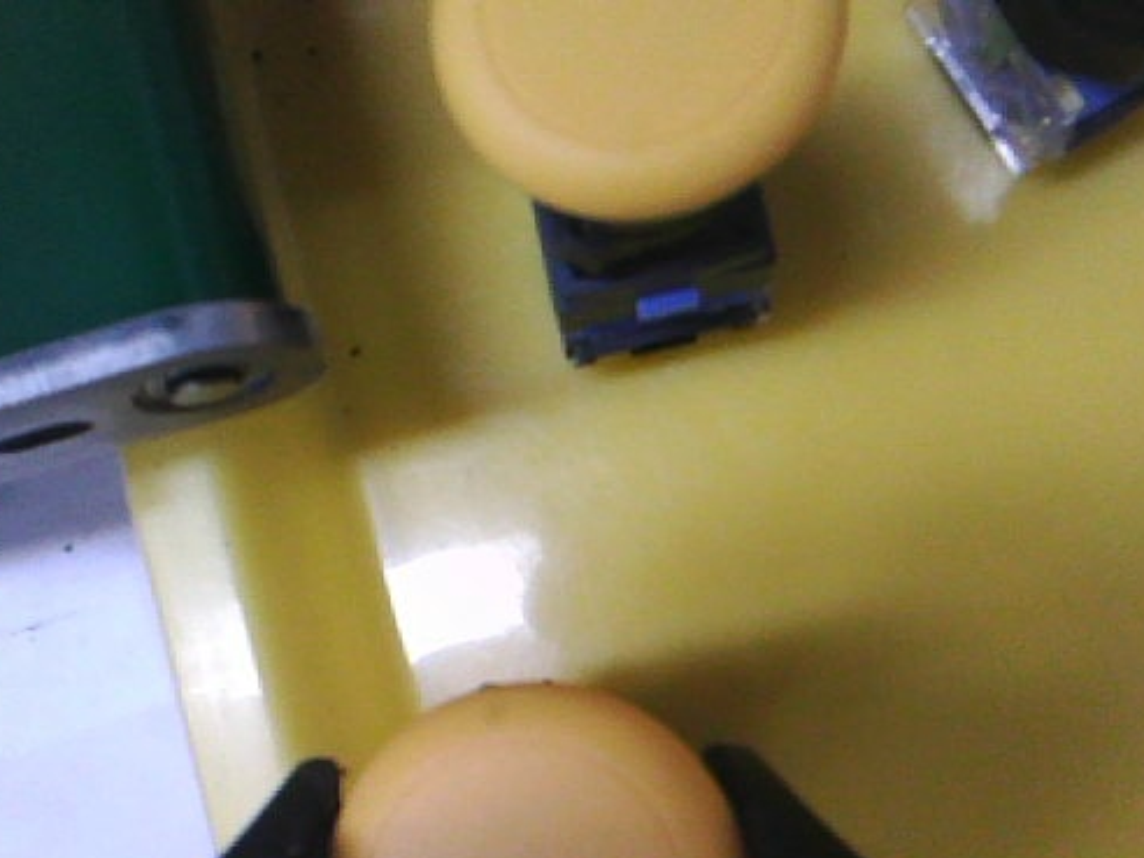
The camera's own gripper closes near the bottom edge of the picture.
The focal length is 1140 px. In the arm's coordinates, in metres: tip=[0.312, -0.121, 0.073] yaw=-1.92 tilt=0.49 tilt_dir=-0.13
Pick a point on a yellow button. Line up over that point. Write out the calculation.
Yellow button: at (628, 110)
Going straight down, the gripper lands at: (545, 845)
Error right in the image ≈ 0.011 m
Error up in the image ≈ 0.069 m
Image right, in the arm's axes = (cos(yaw), sin(yaw)) = (cos(-1.92), sin(-1.92)) = (-0.342, -0.940)
Image up, in the arm's axes = (-sin(yaw), cos(yaw)) = (0.940, -0.342)
Move = error right * image right + error up * image up = 0.011 * (-0.342, -0.940) + 0.069 * (0.940, -0.342) = (0.061, -0.034) m
New position = tip + move = (0.312, -0.121) + (0.061, -0.034) = (0.373, -0.155) m
Distance to move = sqrt(0.061^2 + (-0.034)^2) = 0.070 m
Already lined up (within 0.02 m)? 0.070 >= 0.02, so no
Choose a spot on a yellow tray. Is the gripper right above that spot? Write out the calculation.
Yellow tray: at (919, 535)
Going straight down, the gripper lands at: (545, 845)
Error right in the image ≈ 0.052 m
Error up in the image ≈ 0.037 m
Image right, in the arm's axes = (cos(yaw), sin(yaw)) = (cos(-1.92), sin(-1.92)) = (-0.342, -0.940)
Image up, in the arm's axes = (-sin(yaw), cos(yaw)) = (0.940, -0.342)
Move = error right * image right + error up * image up = 0.052 * (-0.342, -0.940) + 0.037 * (0.940, -0.342) = (0.017, -0.062) m
New position = tip + move = (0.312, -0.121) + (0.017, -0.062) = (0.329, -0.183) m
Distance to move = sqrt(0.017^2 + (-0.062)^2) = 0.064 m
Lined up (within 0.02 m)? 0.064 >= 0.02, so no
